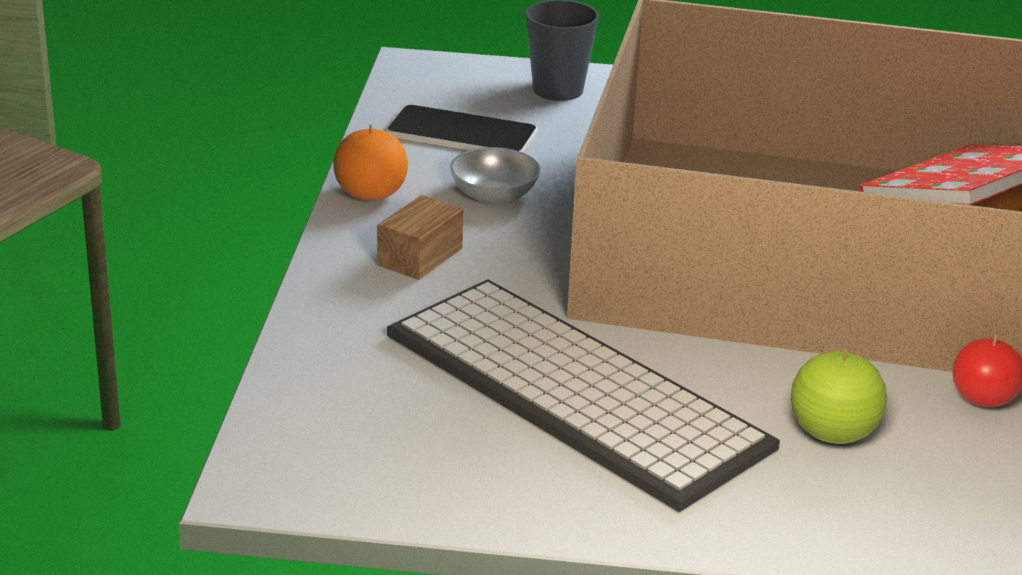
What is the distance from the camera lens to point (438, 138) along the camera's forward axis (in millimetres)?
2073

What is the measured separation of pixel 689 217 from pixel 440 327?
24.9cm

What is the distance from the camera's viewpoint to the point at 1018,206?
1.909 meters

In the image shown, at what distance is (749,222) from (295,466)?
46.3 centimetres

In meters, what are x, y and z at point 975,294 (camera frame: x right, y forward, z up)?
(0.416, 1.671, -0.006)

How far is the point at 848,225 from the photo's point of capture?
166.2cm

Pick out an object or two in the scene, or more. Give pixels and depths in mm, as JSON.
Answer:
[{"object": "cup", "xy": [560, 47], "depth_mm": 2142}, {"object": "bowl", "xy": [495, 174], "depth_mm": 2004}]

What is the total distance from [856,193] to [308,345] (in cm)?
51.4

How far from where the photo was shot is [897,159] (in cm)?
205.0

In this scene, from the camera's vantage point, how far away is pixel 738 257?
5.578 feet

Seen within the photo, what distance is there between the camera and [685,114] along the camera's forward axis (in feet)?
6.807

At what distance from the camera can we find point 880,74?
2.004 m

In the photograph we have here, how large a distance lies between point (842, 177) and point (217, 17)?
8.605 ft

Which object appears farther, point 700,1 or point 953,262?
point 700,1

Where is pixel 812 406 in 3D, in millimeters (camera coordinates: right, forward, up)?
(255, 1575, -100)

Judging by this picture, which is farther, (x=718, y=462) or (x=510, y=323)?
(x=510, y=323)

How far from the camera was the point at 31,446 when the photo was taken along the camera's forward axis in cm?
290.2

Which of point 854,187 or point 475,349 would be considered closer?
point 475,349
